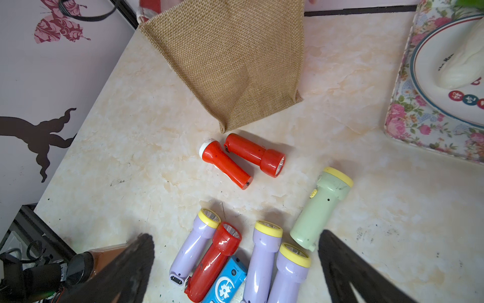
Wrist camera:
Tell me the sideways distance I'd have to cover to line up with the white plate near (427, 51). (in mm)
That's 336 mm right.

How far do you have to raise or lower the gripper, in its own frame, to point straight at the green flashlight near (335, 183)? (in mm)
The gripper should go 76 mm down.

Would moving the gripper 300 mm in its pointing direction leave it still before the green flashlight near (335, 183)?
Nope

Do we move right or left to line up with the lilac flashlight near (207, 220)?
Easy: left.

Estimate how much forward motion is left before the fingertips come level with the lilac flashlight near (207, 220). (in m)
About 0.150 m, forward only.

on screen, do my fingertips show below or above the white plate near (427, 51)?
The fingertips appear below the white plate near (427, 51) in the picture.

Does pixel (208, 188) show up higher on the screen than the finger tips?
Yep.

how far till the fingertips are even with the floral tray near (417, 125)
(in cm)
20.8 cm ahead.

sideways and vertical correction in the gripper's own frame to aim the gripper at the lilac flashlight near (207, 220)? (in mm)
Shift 52 mm left and 156 mm down.

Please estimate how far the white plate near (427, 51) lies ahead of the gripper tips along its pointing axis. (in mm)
Around 276 mm forward.

